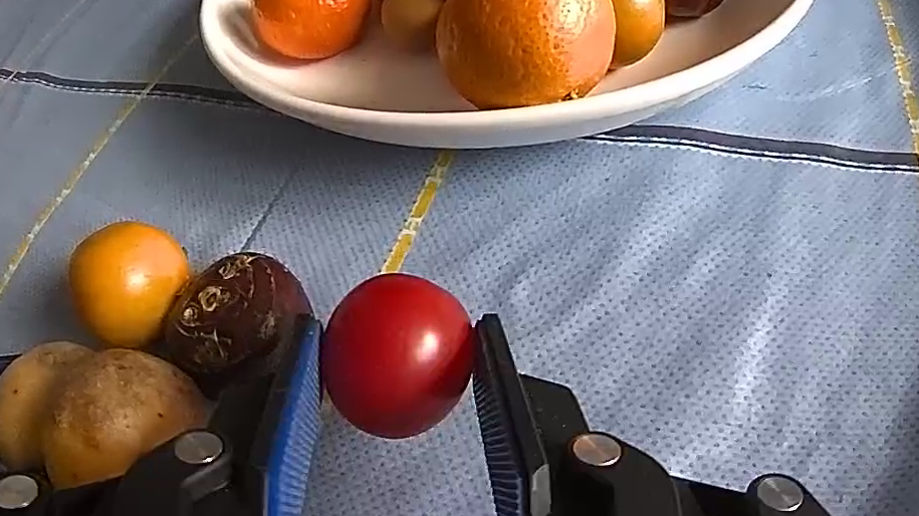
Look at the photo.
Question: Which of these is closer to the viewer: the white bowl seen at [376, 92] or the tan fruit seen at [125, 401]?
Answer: the tan fruit

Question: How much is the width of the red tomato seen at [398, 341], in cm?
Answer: 2.9 cm

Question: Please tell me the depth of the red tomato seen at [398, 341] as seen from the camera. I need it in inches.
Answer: 4.4 in

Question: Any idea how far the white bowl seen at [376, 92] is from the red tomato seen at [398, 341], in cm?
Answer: 12.0 cm

